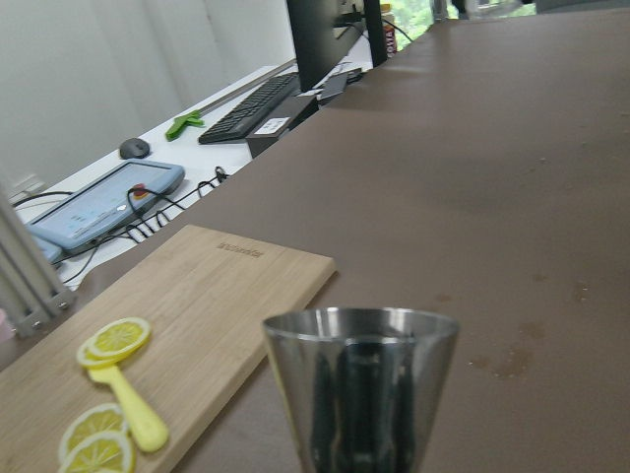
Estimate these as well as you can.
Input: depth check: the spot at pixel 133,351 beyond the spot at pixel 157,141? (Y/N)
Output: N
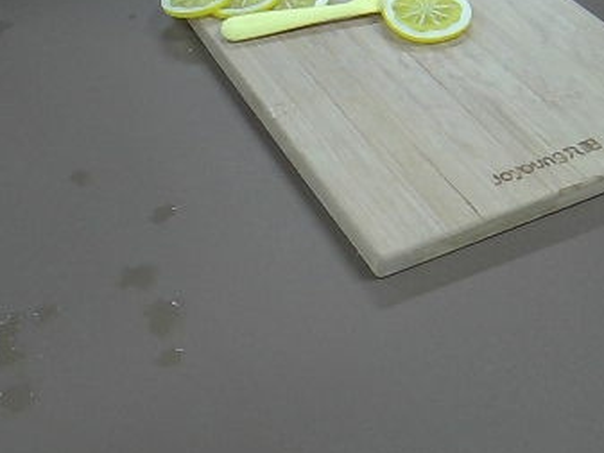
Input: depth check: the spot at pixel 85,427 beyond the spot at pixel 42,294? (Y/N)
Output: N
